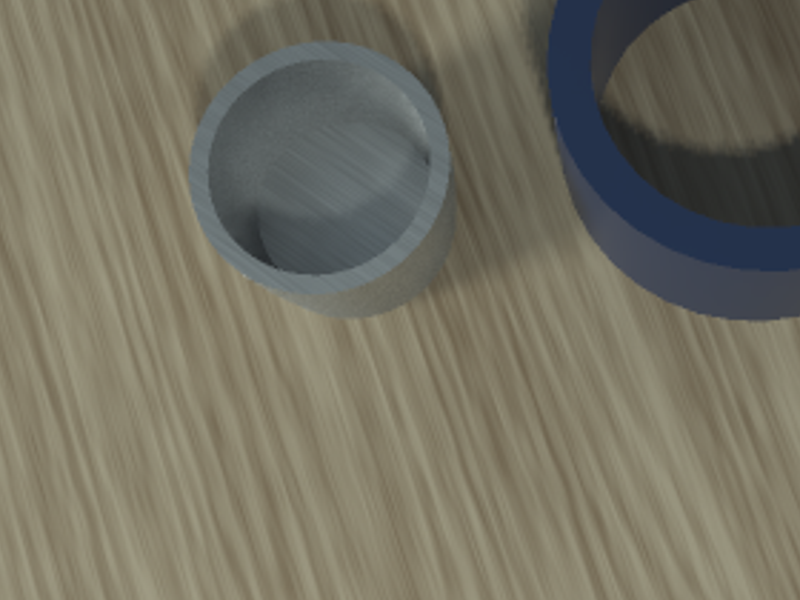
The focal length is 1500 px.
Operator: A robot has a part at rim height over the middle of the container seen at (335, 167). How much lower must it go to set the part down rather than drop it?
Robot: 3.3 cm
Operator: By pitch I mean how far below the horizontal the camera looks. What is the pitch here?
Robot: 74 deg
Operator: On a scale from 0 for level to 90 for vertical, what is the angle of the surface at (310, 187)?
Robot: 0 deg
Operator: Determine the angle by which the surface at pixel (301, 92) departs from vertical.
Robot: 4 deg
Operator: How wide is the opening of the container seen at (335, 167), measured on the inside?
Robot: 5.0 cm
